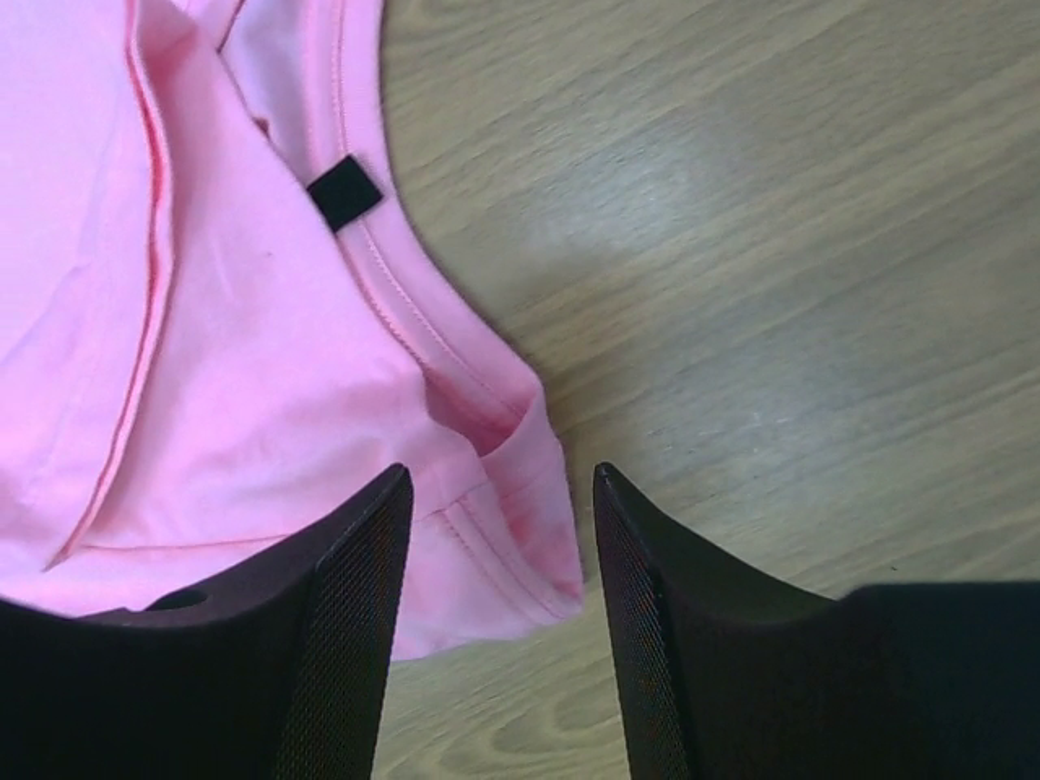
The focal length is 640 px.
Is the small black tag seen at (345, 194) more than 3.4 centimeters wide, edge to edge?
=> Nope.
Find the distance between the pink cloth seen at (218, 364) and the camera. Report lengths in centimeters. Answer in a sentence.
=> From where the picture was taken, the pink cloth seen at (218, 364) is about 19.7 centimeters away.
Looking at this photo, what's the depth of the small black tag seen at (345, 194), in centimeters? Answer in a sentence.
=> The small black tag seen at (345, 194) is at a depth of 18.5 centimeters.
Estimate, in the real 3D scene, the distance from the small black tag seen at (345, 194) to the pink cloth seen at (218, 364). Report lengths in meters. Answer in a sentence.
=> Taking depth into account, the small black tag seen at (345, 194) and the pink cloth seen at (218, 364) are 0.066 meters apart.
